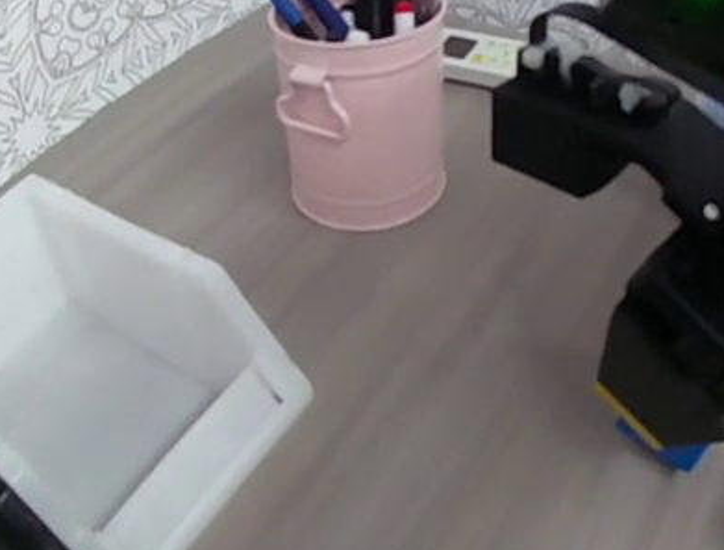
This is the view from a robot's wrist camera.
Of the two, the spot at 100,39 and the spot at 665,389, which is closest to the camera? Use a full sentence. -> Of the spot at 100,39 and the spot at 665,389, the camera is closer to the spot at 665,389.
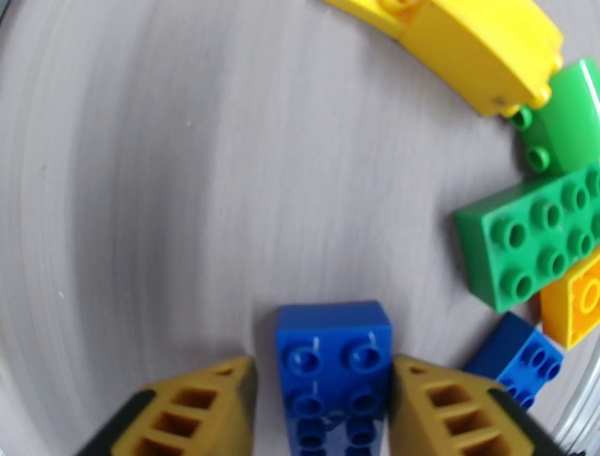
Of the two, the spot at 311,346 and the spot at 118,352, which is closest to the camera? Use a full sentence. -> Of the spot at 311,346 and the spot at 118,352, the camera is closer to the spot at 311,346.
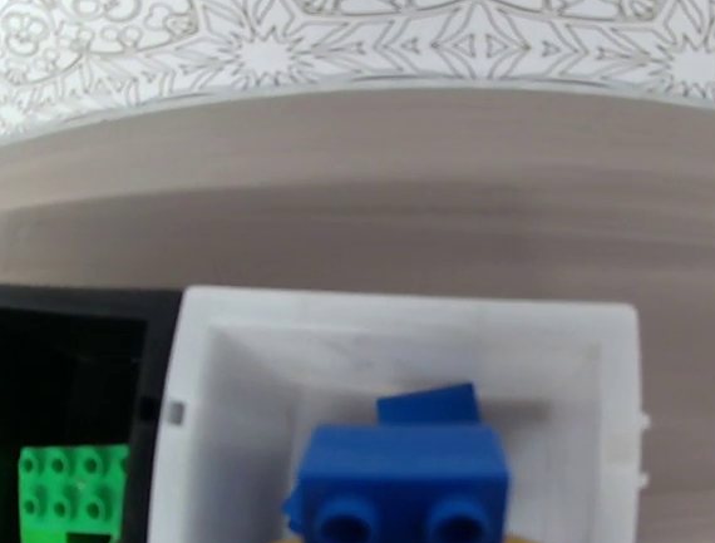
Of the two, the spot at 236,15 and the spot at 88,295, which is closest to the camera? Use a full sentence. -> Of the spot at 236,15 and the spot at 88,295, the camera is closer to the spot at 88,295.
